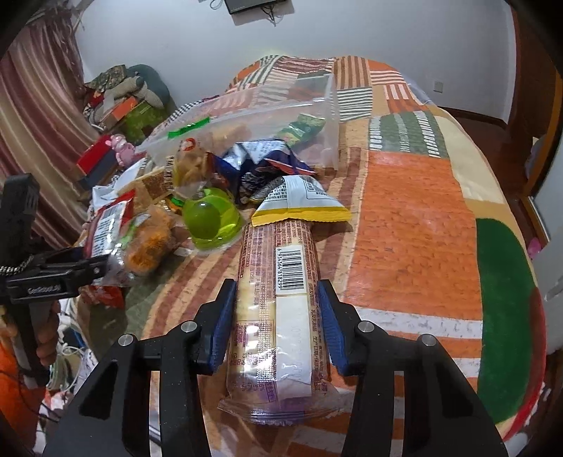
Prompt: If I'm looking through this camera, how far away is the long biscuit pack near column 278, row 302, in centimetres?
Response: Relative to the camera, the long biscuit pack near column 278, row 302 sits at a depth of 9.7 cm.

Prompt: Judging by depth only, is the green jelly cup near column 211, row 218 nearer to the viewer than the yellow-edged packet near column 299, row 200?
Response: No.

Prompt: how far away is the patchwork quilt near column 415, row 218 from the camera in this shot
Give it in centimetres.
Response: The depth of the patchwork quilt near column 415, row 218 is 14.0 cm.

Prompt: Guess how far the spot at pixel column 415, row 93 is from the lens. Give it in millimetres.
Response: The z-distance from the camera to the spot at pixel column 415, row 93 is 421 mm.

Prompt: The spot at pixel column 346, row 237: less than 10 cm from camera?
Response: No.

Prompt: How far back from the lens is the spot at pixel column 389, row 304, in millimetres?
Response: The spot at pixel column 389, row 304 appears at a camera distance of 108 mm.

